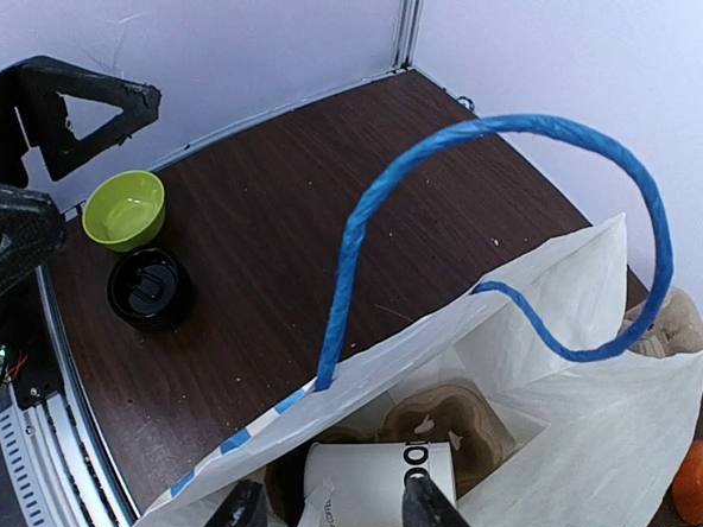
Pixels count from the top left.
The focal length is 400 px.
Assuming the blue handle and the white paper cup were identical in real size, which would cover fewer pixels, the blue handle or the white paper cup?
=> the white paper cup
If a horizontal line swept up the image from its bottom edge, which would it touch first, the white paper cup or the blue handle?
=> the white paper cup
